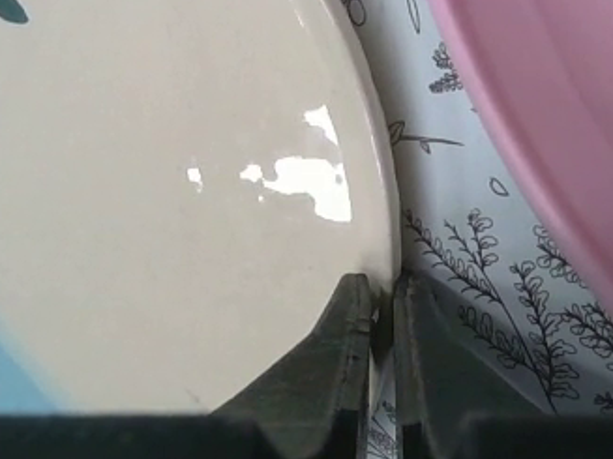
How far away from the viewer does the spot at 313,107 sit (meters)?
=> Approx. 0.145 m
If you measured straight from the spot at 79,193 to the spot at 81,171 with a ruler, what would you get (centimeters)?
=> Approx. 0.6 cm
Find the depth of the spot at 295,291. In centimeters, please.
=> Approx. 16.1 cm
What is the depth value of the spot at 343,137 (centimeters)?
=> Approx. 14.2 cm
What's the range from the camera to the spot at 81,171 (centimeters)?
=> Approx. 18.9 cm
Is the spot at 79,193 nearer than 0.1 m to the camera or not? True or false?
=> False
